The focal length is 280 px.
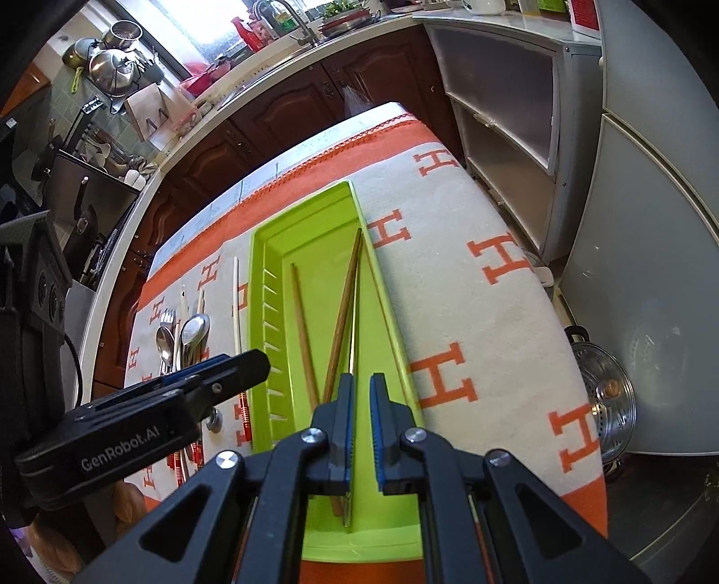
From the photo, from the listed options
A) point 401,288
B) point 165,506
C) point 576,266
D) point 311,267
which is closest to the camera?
point 165,506

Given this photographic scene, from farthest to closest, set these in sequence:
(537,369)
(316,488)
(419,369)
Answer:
(419,369)
(537,369)
(316,488)

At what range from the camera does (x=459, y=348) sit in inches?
7.26

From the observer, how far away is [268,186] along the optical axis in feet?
1.328

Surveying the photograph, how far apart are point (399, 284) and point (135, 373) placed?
496 mm

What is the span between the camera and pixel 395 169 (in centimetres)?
29.2

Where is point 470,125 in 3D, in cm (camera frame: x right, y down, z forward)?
(38.0, -63.9, 73.9)

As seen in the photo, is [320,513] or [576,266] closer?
[320,513]

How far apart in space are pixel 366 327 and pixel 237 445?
0.173m

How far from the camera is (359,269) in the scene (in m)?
0.247

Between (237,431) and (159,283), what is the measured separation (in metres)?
0.414

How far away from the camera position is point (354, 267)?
9.73 inches

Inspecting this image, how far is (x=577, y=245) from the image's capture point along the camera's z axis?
1.621 ft

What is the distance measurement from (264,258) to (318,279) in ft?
0.205

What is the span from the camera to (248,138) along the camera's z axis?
788 millimetres

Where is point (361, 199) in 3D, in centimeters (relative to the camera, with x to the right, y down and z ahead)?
(0.2, -12.3, 29.1)

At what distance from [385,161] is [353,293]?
0.187 meters

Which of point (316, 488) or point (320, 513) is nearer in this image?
point (316, 488)

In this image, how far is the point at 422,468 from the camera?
69 mm

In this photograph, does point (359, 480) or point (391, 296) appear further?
point (391, 296)

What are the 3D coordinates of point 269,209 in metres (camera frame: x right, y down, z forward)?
(-0.131, -0.145, 0.364)

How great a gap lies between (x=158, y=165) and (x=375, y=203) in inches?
46.53

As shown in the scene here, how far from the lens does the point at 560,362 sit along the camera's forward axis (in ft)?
0.488
